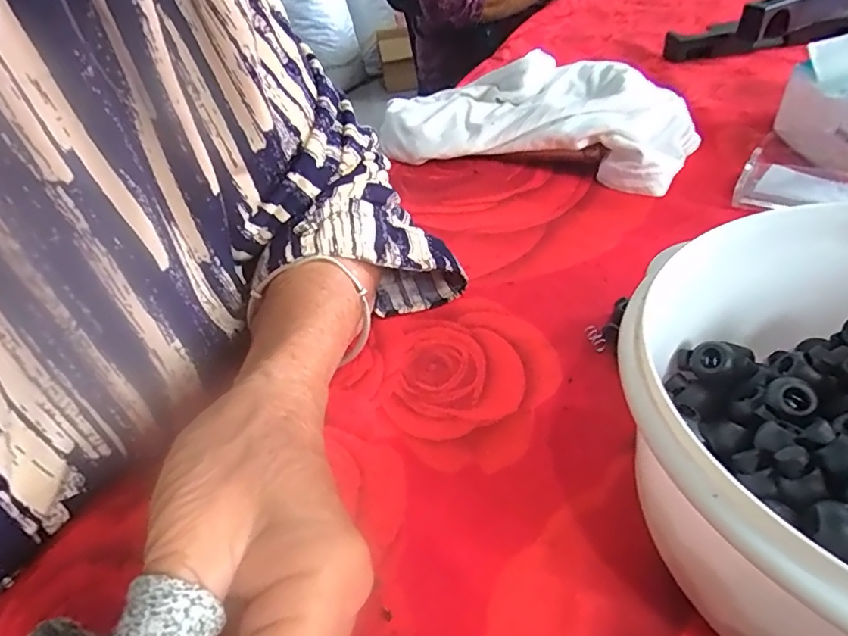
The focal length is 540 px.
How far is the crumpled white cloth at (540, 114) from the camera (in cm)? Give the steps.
Endpoints: (391, 99), (702, 140)
Actual size: about 24.4 cm
Size in the image = sqrt((702 - 391)^2 + (140 - 99)^2) = 314 px
Depth = focal length * actual size / size in the image = 540 * 24.4 / 314 = 42.0 cm
